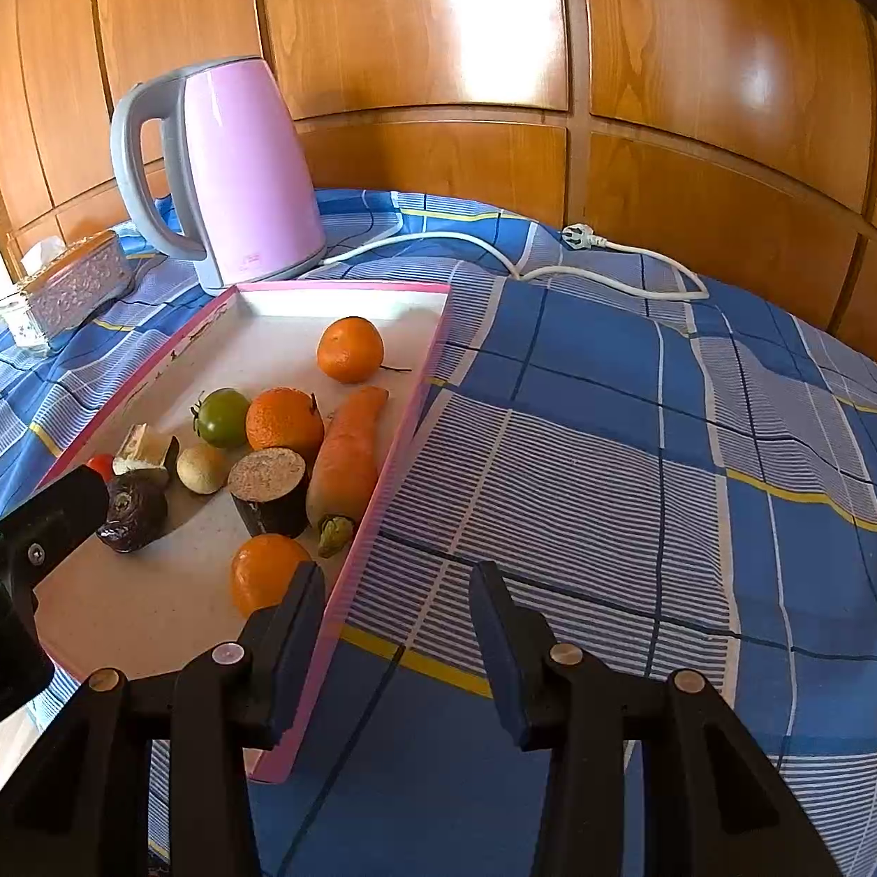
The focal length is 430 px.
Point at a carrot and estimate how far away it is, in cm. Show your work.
Pixel: (344, 475)
Edges: (315, 462), (377, 479)
Apparent size = sqrt((377 - 315)^2 + (479 - 462)^2) = 64 px
Actual size: about 2.7 cm
Depth = focal length * actual size / apparent size = 430 * 2.7 / 64 = 18.1 cm
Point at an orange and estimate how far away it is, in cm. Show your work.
Pixel: (352, 352)
Edges: (336, 380), (366, 320)
Apparent size = sqrt((366 - 336)^2 + (380 - 320)^2) = 67 px
Actual size: about 3.9 cm
Depth = focal length * actual size / apparent size = 430 * 3.9 / 67 = 25.0 cm
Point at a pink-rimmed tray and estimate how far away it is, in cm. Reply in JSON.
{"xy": [146, 610], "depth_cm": 16.0}
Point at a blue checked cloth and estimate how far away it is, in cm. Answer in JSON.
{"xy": [709, 487], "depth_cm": 19.2}
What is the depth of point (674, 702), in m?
0.057
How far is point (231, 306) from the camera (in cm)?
32.7
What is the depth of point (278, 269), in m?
0.369
